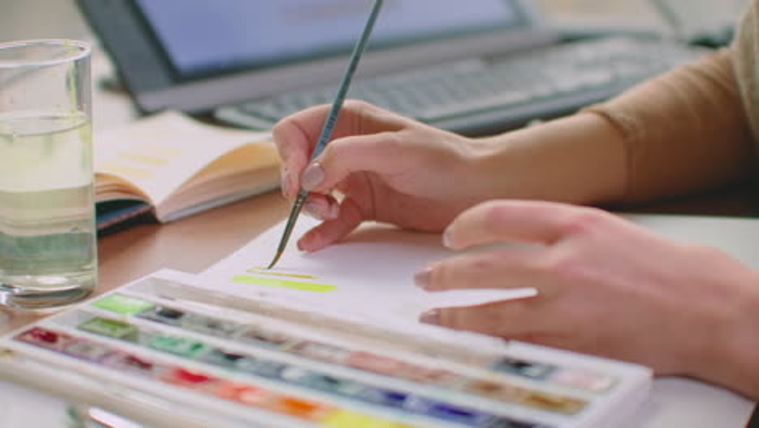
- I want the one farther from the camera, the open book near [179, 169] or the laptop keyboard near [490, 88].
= laptop keyboard
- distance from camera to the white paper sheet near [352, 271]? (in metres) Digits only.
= 0.865
